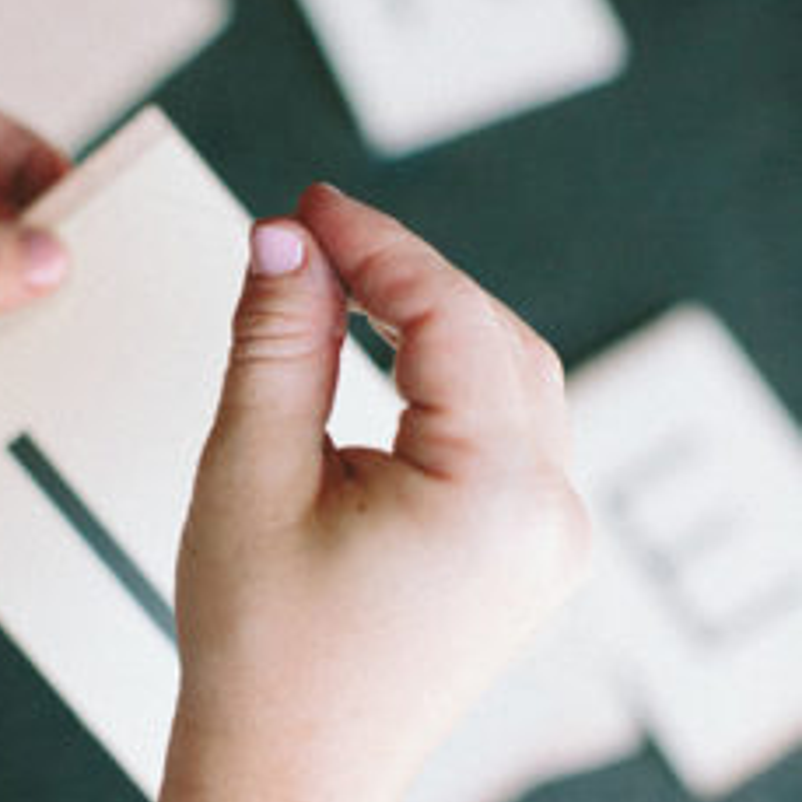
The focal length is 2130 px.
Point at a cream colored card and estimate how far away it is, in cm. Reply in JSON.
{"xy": [89, 432], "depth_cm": 48.2}
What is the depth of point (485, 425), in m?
0.429
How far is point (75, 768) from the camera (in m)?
0.670
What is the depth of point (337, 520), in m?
0.425
